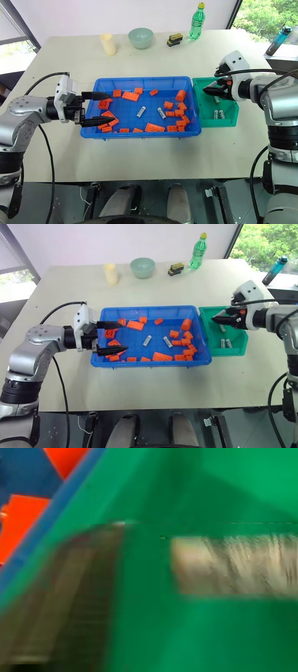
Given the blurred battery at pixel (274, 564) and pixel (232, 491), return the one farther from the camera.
pixel (232, 491)
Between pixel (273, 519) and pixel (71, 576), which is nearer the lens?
pixel (71, 576)
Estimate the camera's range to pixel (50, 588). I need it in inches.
3
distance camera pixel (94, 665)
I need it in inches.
3
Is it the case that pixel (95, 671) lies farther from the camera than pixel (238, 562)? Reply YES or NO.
NO
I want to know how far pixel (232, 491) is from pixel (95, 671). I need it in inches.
5
